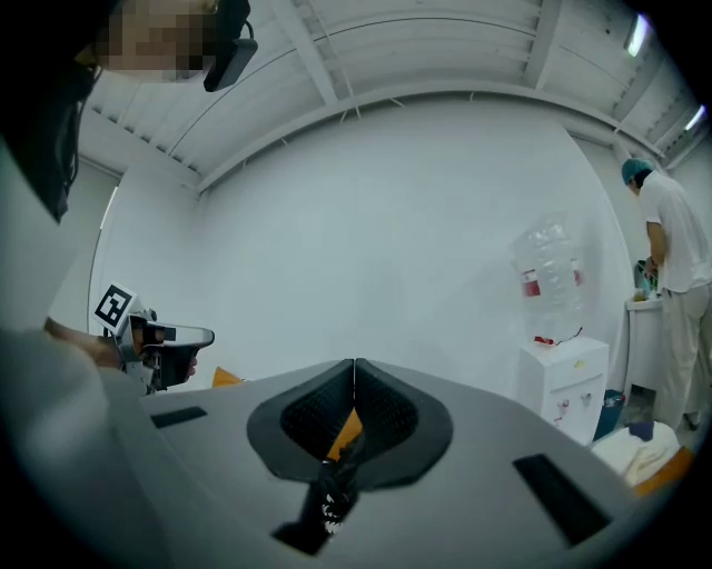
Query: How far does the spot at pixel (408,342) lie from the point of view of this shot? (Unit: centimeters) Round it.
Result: 79cm
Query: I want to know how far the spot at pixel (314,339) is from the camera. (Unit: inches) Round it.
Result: 37in
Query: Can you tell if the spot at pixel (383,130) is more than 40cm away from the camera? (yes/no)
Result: Yes
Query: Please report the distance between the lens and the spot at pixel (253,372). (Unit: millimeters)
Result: 1030mm
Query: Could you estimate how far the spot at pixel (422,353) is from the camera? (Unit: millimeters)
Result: 766mm
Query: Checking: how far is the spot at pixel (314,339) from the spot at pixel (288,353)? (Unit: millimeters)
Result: 216mm
